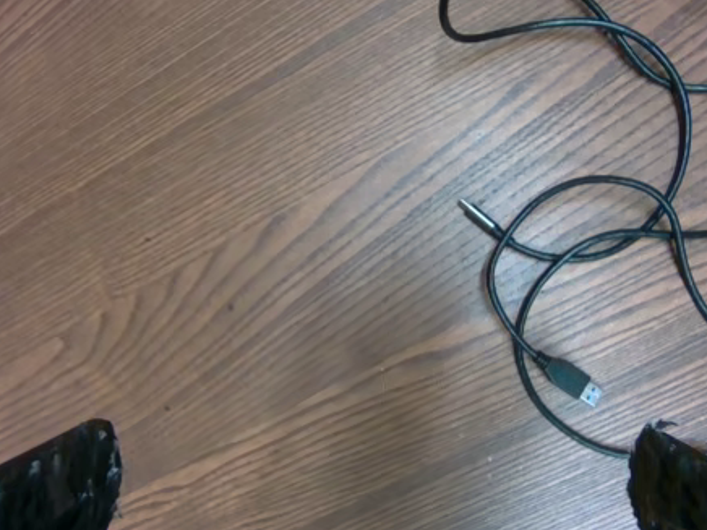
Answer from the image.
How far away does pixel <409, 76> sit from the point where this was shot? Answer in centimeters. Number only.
34.8
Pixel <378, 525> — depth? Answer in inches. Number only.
13.4
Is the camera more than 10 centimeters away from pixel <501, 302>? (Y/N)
Y
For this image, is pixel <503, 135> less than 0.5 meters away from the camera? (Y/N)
Y
